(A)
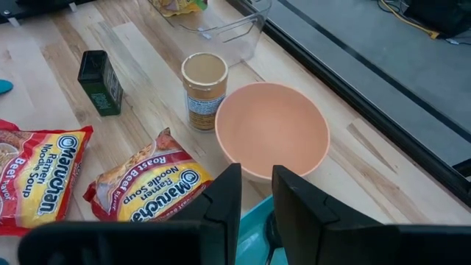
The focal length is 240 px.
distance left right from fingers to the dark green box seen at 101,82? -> Around 0.189 m to the left.
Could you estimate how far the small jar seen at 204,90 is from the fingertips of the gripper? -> Distance is 0.199 m.
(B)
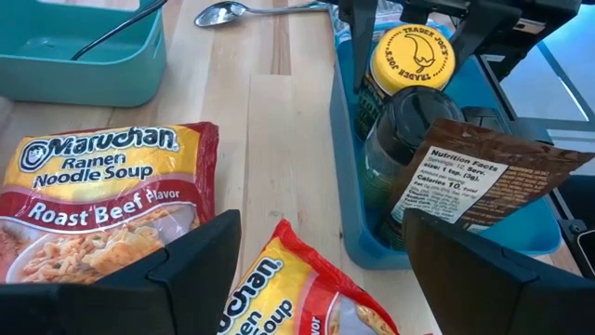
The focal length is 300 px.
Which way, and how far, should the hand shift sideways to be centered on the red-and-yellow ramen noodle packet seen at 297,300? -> 0.011 m to the left, approximately.
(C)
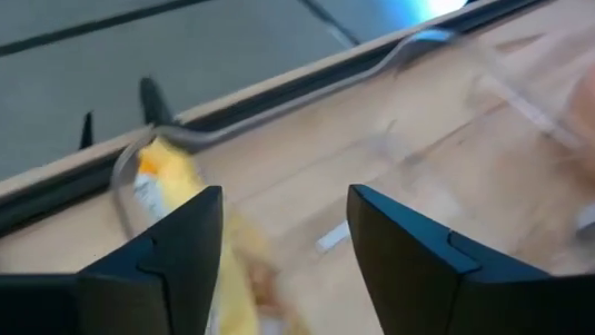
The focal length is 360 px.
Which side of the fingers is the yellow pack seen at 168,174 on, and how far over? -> Looks like 0.052 m to the left.
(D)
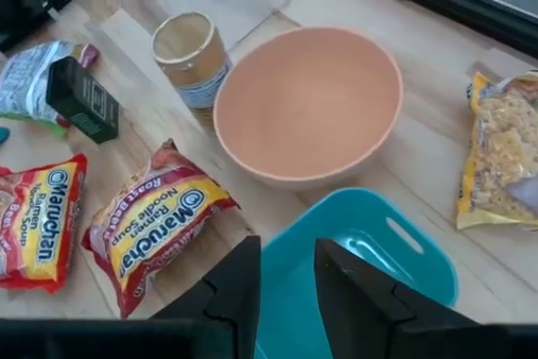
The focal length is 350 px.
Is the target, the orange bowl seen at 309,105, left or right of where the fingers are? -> From what I can see, right.
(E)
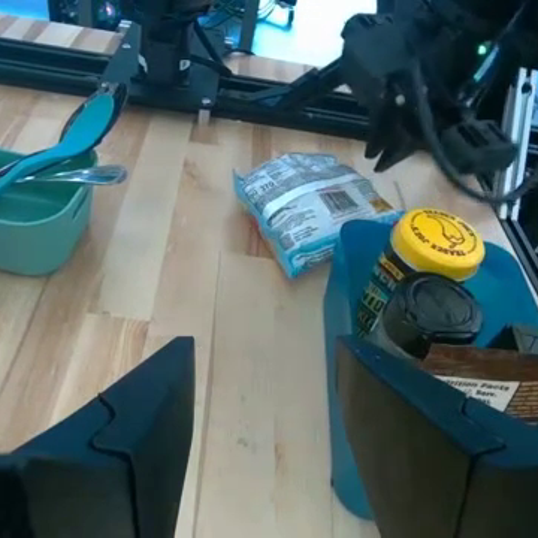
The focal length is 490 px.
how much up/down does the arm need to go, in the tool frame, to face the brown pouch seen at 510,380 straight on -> You need 0.061 m down.
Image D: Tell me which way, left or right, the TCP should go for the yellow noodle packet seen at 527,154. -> I'm going with right.
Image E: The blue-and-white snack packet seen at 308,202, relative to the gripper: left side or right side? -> I'd say right.
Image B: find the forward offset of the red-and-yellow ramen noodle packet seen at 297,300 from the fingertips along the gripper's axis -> 0.040 m along the approach axis.
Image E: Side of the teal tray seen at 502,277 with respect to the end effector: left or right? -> Easy: right.
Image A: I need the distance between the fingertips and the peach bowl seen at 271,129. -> That's about 0.268 m.
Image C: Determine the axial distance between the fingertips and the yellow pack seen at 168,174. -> 0.056 m more.
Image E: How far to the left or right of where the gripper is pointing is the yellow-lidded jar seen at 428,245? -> Around 0.095 m to the right.
